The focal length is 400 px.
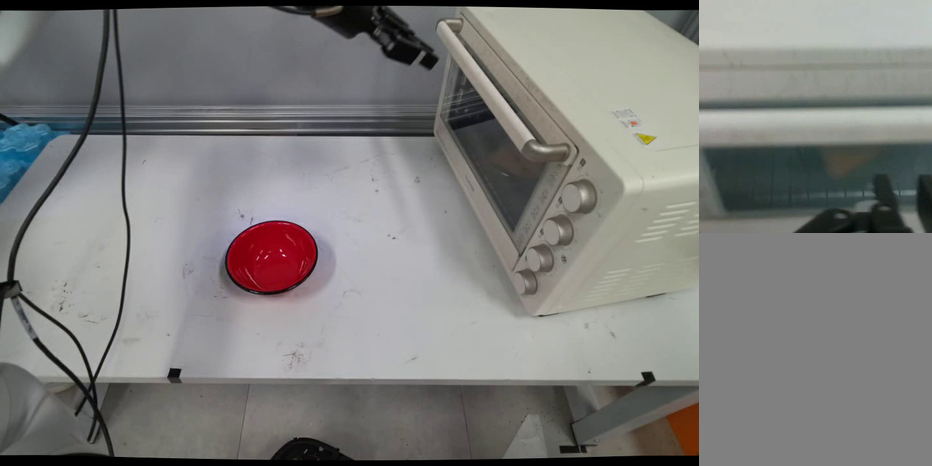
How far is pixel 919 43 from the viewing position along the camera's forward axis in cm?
29.1

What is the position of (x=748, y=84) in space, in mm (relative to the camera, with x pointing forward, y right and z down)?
(307, -50, -24)

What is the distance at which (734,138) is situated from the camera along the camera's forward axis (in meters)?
0.277

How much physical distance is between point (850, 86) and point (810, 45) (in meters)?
0.045

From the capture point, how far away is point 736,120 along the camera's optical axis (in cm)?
27.3

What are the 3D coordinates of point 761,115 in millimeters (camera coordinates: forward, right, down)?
(276, -36, -1)

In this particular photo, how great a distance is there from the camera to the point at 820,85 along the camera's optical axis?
1.015ft

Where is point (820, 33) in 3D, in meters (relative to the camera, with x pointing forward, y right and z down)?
(0.299, 0.004, -0.062)

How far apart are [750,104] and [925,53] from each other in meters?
0.139

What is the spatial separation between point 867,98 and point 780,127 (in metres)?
0.082

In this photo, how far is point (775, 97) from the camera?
1.036 feet

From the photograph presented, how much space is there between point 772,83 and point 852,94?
6.3 cm

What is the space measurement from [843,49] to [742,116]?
86 millimetres

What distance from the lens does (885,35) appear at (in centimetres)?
29.7

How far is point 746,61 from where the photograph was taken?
0.970ft

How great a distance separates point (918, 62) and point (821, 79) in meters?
0.073

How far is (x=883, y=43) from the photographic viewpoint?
0.959 ft

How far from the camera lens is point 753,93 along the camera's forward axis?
31.3 cm
